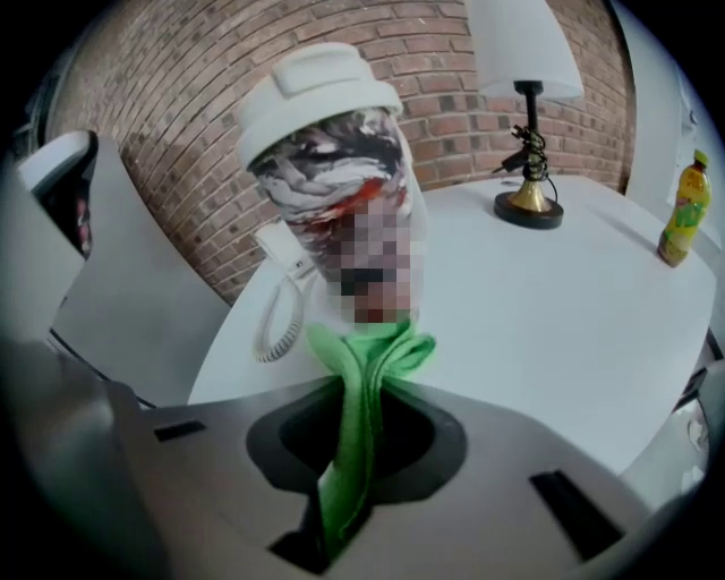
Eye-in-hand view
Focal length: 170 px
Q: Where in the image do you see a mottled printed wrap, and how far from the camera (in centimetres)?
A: (331, 159), 5.2 centimetres
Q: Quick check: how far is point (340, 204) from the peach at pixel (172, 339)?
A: not found
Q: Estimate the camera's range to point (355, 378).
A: 10.1 centimetres
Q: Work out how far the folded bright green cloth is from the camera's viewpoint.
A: 11.1 centimetres
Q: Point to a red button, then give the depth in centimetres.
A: red button not visible
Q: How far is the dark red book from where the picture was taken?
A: not in this picture
